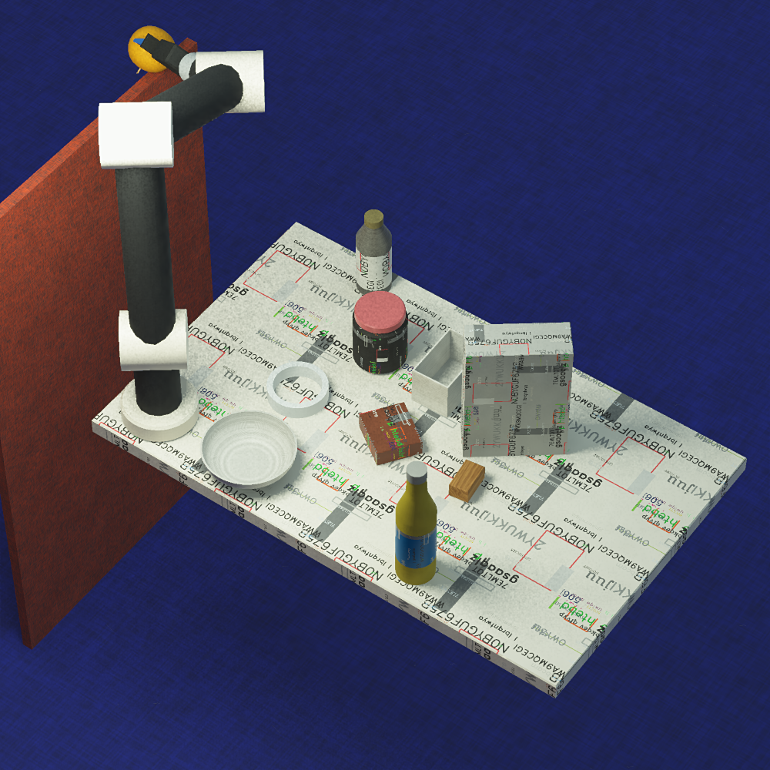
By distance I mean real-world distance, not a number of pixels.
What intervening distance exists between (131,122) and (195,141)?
2.533 ft

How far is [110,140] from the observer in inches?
161.64

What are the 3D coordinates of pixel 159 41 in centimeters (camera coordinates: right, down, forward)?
(-34.5, -52.3, 457.0)

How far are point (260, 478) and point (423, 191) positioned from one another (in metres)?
1.563

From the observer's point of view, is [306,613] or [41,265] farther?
[306,613]

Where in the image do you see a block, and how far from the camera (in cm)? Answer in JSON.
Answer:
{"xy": [467, 480], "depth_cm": 447.4}

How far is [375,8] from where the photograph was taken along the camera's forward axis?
6.311 metres

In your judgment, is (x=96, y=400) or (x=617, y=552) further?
(x=96, y=400)

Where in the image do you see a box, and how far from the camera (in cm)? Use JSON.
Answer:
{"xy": [516, 389], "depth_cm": 442.4}

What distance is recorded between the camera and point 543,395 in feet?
14.556

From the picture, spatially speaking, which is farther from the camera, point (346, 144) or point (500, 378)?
point (346, 144)

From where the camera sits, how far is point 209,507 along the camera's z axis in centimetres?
542.6

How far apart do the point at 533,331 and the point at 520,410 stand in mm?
134

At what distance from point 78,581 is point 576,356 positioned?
1067mm

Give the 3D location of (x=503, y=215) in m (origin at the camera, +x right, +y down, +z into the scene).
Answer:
(0.235, -0.333, 5.910)

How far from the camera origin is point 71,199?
15.193 feet

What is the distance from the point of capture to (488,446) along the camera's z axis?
4522 millimetres

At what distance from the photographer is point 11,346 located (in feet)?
15.370

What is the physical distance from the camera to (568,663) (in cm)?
428.8
